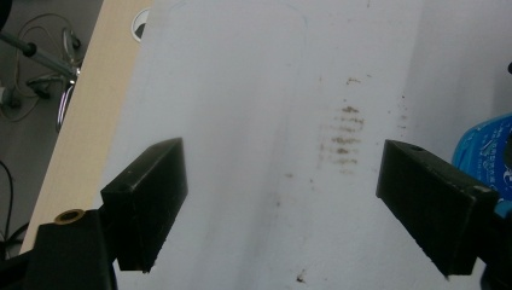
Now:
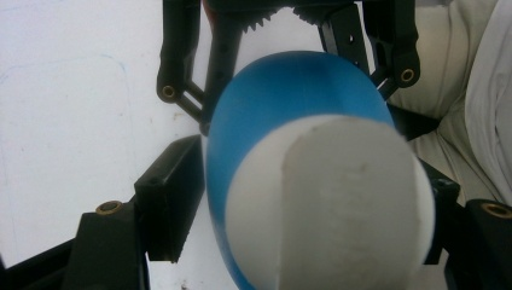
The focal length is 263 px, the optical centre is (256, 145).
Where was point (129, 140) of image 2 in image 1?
[289, 92]
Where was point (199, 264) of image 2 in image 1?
[330, 255]
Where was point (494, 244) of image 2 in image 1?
out of view
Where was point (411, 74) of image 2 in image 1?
moved
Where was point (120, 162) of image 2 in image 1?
[270, 112]
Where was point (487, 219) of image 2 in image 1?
out of view
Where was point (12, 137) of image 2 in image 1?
[166, 58]
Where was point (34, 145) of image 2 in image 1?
[184, 71]
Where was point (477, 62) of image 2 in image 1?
out of view
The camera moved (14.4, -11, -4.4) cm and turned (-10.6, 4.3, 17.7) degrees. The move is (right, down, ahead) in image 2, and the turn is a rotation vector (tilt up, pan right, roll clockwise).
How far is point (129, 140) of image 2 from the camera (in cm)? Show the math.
Same point in image 1: (289, 92)
Lens distortion: small
Corrected for the turn = (289, 92) rotated by (10.6, -4.3, -17.7) degrees = (244, 35)
Disparity in x = 244 - 129 = 115 px
Pixels from centre = 244 - 256 = -12 px
Depth = (focal length * move right - pixels from centre * move ahead) / disparity = (263 * 14.4 - (-12) * (-4.4)) / 115 = (3787.2 - 52.8) / 115 = 3734.4 / 115 = 32.5 cm
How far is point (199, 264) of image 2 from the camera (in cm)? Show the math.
Same point in image 1: (330, 255)
Lens distortion: small
Corrected for the turn = (330, 255) rotated by (10.6, -4.3, -17.7) degrees = (327, 178)
Disparity in x = 327 - 199 = 128 px
Pixels from centre = 327 - 256 = 71 px
Depth = (focal length * move right - pixels from centre * move ahead) / disparity = (263 * 14.4 - 71 * (-4.4)) / 128 = (3787.2 - (-312.4)) / 128 = 4099.6 / 128 = 32.0 cm
